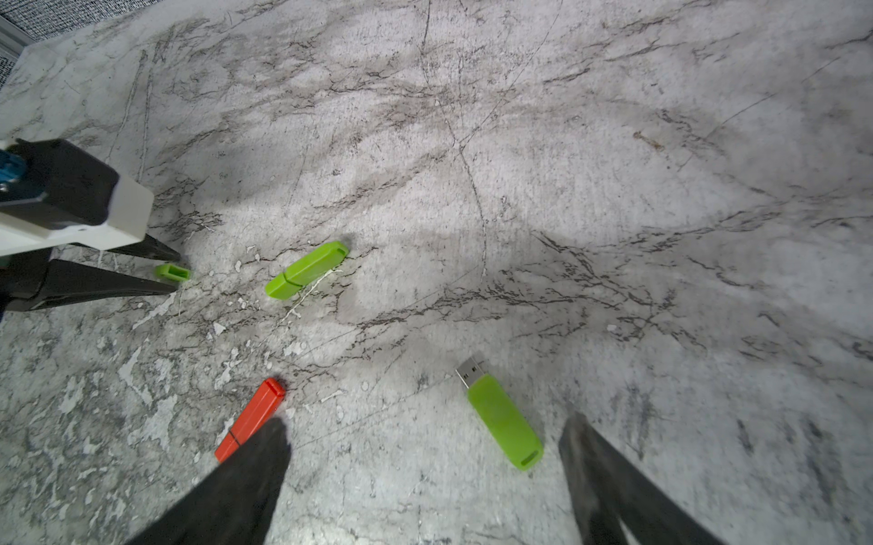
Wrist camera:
[request] If this photo were flipped vertically, which side of the uncapped green drive near (503, 419) would the usb drive near (255, 410) appear on, left or right?
[reply] left
[request] Seen from the camera, does reaching the uncapped green drive near (503, 419) from its right put the hand between the usb drive near (255, 410) and the uncapped green drive near (503, 419)?
[reply] no
